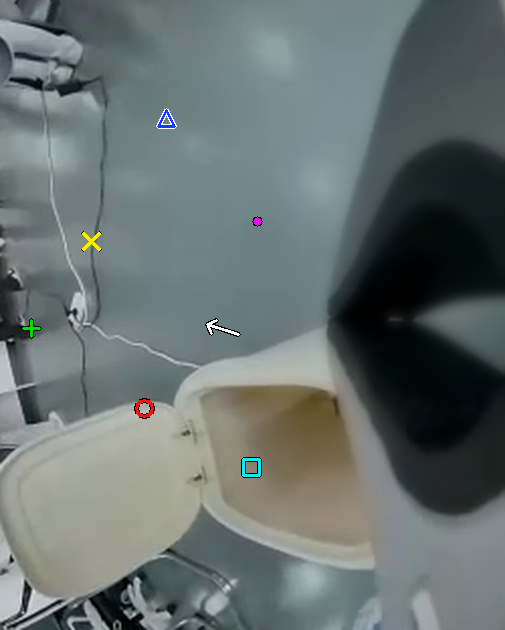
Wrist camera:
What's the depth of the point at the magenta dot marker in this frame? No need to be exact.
about 29 inches

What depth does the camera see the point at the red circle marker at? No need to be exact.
about 13 inches

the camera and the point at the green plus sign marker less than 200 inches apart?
yes

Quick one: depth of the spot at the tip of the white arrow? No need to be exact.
about 35 inches

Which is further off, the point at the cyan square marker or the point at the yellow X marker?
the point at the yellow X marker

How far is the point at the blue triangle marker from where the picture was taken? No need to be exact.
about 34 inches

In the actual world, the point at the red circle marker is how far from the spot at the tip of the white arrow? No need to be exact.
about 22 inches

